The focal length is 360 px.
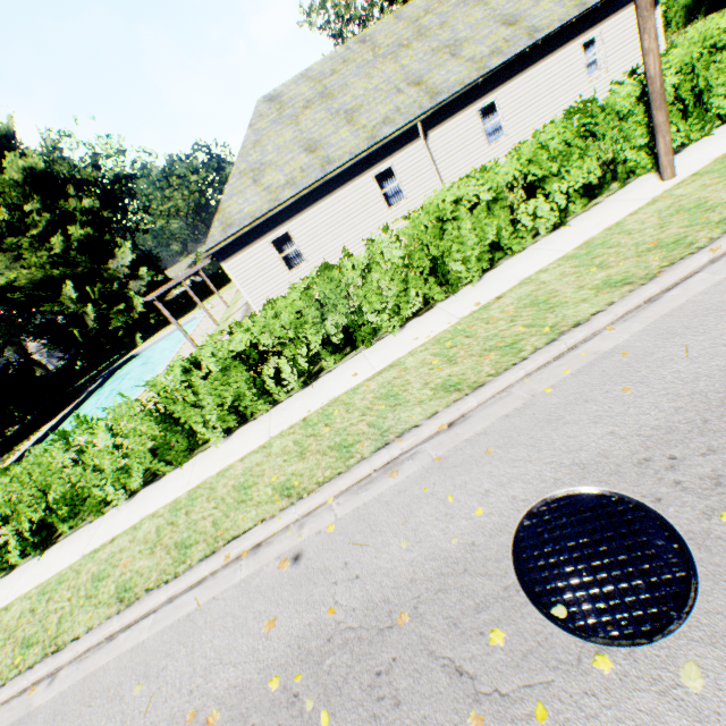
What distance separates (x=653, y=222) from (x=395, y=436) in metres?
5.32

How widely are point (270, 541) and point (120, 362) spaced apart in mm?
35436

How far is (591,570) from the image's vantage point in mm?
2609

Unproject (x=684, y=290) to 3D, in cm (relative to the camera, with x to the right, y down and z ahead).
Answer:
(388, -87, 438)

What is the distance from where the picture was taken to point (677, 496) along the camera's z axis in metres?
2.71

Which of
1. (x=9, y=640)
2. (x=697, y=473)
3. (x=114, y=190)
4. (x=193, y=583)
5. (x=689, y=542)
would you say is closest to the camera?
(x=689, y=542)

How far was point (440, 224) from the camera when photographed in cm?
682

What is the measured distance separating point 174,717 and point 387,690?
2.19 m

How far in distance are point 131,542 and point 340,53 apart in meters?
20.9

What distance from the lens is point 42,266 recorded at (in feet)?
109

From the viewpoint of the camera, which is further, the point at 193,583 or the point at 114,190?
the point at 114,190

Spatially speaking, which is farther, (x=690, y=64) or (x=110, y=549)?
(x=690, y=64)

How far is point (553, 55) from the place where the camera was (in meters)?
14.7

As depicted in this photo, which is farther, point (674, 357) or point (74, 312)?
point (74, 312)

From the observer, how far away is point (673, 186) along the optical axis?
6363 millimetres

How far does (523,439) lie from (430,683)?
7.49ft

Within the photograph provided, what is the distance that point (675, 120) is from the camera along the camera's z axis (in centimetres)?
718

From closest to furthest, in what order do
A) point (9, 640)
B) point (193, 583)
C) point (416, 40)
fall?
point (193, 583)
point (9, 640)
point (416, 40)

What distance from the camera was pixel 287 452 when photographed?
5.80m

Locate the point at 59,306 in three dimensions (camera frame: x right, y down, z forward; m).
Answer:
(-27.38, -5.07, 32.75)

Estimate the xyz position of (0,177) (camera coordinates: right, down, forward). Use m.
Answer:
(-29.30, -14.99, 29.34)

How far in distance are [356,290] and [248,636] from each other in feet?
17.8

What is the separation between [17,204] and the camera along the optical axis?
3070cm
